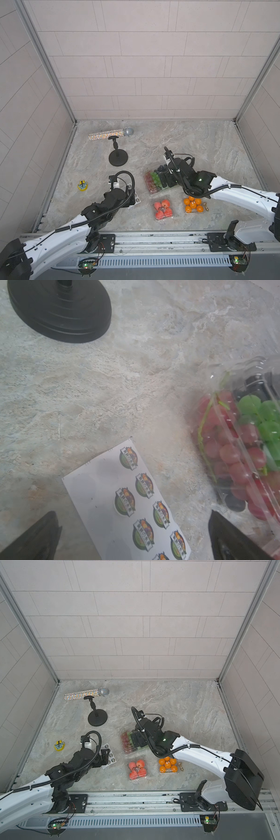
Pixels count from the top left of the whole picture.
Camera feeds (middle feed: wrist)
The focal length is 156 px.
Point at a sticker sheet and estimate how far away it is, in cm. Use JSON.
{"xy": [100, 474], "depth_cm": 14.1}
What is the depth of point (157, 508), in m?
0.148
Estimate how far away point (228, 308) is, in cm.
33.6
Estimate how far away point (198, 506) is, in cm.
16.2
